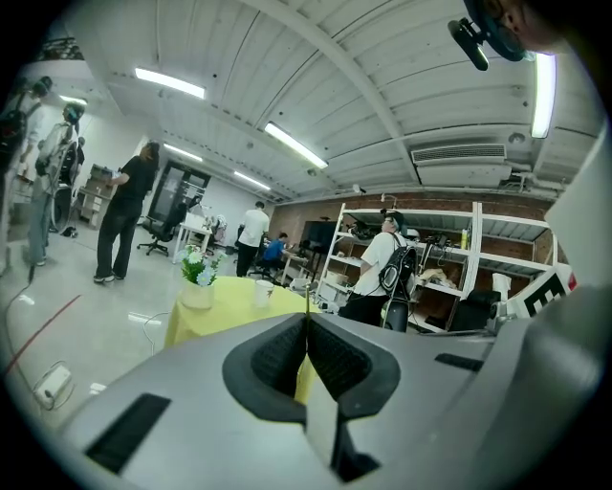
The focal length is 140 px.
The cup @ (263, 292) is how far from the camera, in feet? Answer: ~1.7 feet
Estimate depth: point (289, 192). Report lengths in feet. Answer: ~18.8 feet
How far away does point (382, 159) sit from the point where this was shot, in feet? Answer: ~8.1 feet
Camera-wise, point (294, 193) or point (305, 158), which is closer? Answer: point (305, 158)
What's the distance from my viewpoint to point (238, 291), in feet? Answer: ~2.1 feet
